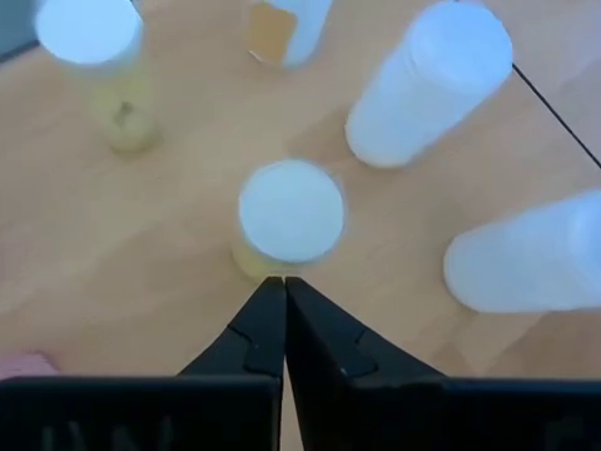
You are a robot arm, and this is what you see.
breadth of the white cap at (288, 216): 2.7 centimetres.
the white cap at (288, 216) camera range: 10.0 centimetres.
